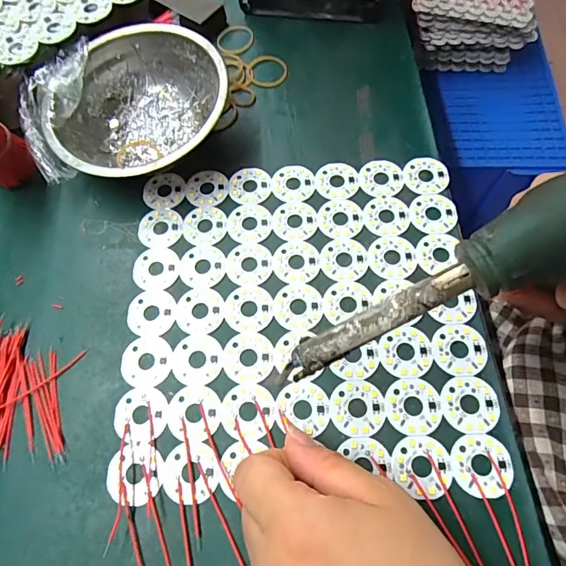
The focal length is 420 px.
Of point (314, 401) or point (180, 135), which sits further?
point (180, 135)

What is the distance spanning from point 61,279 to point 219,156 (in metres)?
0.140

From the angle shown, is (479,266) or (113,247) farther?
(113,247)

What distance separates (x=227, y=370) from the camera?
0.813 ft

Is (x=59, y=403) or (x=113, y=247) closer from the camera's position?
(x=59, y=403)

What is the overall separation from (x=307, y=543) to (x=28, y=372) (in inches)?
7.67

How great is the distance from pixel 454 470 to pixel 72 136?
1.063 ft

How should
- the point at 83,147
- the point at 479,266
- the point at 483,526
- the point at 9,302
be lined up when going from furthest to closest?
the point at 83,147
the point at 9,302
the point at 483,526
the point at 479,266

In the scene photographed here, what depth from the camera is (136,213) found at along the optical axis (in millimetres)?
295

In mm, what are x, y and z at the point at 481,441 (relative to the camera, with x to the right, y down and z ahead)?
(106, 85, 224)

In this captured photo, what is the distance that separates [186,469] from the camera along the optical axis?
22.8 cm

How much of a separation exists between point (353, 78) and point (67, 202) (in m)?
0.241

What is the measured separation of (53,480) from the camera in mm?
230

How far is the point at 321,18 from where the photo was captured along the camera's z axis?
0.360 metres

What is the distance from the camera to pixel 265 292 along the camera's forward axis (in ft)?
0.872

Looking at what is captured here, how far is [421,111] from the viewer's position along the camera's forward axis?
318 millimetres

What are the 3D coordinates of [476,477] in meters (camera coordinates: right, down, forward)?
(0.101, 0.101, 0.218)

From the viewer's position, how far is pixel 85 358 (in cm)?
25.7

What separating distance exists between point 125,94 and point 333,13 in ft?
0.619

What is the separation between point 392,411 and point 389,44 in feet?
0.951

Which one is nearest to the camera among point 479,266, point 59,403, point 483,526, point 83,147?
point 479,266

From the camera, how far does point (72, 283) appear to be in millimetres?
278

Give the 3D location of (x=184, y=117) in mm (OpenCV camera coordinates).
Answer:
(-76, -128, 324)
